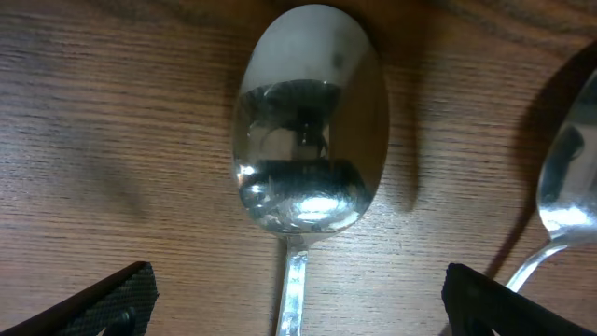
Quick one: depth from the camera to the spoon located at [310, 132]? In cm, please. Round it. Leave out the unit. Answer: 8
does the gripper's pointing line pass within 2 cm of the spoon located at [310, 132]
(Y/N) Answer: N.
